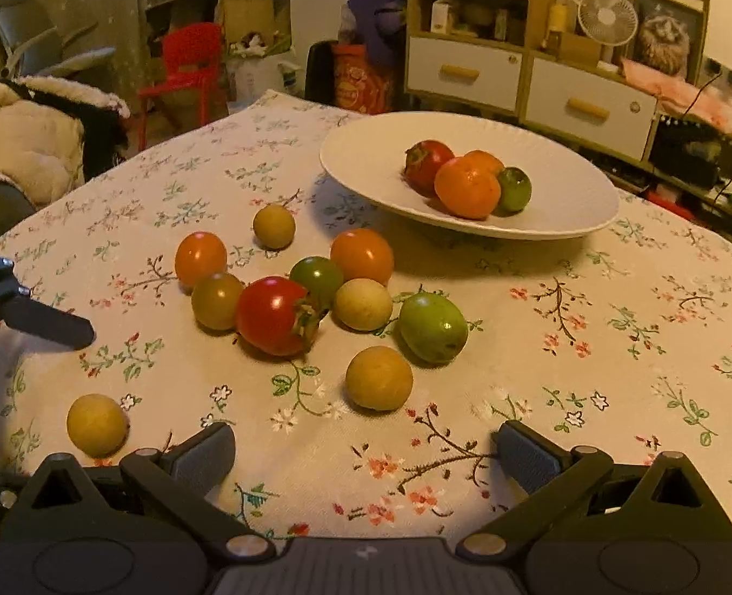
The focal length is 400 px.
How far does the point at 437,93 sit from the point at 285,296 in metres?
1.203

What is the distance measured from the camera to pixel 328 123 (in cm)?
44.1

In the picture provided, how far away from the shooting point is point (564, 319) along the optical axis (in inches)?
7.66

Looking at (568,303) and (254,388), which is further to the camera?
(568,303)

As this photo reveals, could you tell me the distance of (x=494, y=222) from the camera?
0.836ft

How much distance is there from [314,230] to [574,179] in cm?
20.1

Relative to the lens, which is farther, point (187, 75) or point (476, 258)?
point (187, 75)

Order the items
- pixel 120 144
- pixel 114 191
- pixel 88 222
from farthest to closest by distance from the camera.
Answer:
pixel 120 144 → pixel 114 191 → pixel 88 222

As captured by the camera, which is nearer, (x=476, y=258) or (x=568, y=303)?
(x=568, y=303)

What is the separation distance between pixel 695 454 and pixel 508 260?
15.2cm

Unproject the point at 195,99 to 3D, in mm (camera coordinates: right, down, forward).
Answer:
(-831, -1000, 1695)

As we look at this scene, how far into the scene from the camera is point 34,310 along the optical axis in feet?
0.509

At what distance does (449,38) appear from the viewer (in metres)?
1.014

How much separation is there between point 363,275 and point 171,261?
13.3cm

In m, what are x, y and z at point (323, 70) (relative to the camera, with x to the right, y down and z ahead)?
(-0.156, -0.855, 1.334)

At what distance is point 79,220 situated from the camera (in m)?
0.295

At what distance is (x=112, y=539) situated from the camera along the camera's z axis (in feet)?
0.150

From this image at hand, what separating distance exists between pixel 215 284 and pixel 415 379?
0.341 ft

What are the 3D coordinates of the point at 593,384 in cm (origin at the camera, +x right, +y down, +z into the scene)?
(10.6, 3.8, 16.2)

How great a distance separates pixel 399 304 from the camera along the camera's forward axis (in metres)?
0.207

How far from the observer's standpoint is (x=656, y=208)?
0.312 metres

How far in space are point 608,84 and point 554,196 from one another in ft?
2.962

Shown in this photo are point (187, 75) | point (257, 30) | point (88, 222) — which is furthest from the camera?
point (257, 30)
